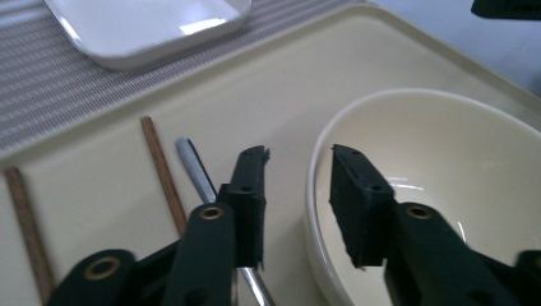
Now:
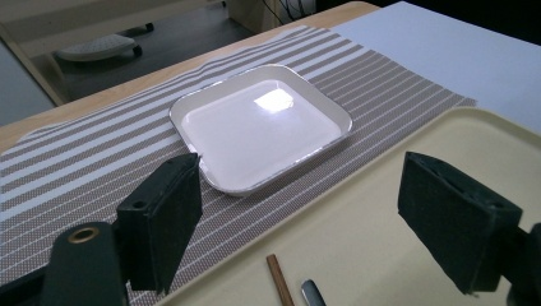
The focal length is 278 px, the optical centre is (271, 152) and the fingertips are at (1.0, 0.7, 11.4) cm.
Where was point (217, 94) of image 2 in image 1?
out of view
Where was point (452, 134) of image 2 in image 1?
[350, 29]
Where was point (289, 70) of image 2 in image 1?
out of view
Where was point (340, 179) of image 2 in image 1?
[231, 54]
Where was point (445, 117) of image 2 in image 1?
[346, 13]
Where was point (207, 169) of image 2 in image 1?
[71, 30]
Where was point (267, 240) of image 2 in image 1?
[143, 104]
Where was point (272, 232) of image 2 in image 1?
[149, 95]
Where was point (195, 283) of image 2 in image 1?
[53, 138]
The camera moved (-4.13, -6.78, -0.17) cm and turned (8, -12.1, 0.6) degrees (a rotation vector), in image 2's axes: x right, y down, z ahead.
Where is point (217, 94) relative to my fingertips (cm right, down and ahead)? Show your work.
Same point in image 1: out of view, so can't triangulate
Estimated depth: about 32.4 cm
Right of the camera = (x - centre x) * depth / focal length = (217 - 271) * 32.4 / 278 = -6.3 cm
Down from the camera = (y - centre y) * depth / focal length = (94 - 152) * 32.4 / 278 = -6.8 cm
From the fingertips = (right, down, depth) - fingertips = (-6.3, -6.8, 32.4) - (1.0, 0.7, 11.4) = (-7.3, -7.5, 21.0) cm
Between the fingers? no
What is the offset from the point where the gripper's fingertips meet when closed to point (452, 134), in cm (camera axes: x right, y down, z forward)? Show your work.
Same point in image 1: (350, 29)
Lens distortion: small
Without the rotation = (350, 29) rotated by (-8, 12.1, -0.6) degrees = (411, 64)
Disparity in y = 64 - 134 = -70 px
Pixels from centre = 64 - 152 = -88 px
Depth = (focal length * move down - pixels from centre * move ahead) / disparity = (278 * (-6.78) - (-88) * (-0.17)) / (-70) = (-1884.84 - 14.96) / (-70) = -1899.8 / (-70) = 27.1 cm
Right of the camera: about 17.8 cm
Down from the camera: about -1.8 cm
From the fingertips = (right, down, depth) - fingertips = (17.8, -1.8, 27.1) - (1.0, 0.7, 11.4) = (16.8, -2.5, 15.7) cm
Between the fingers? no
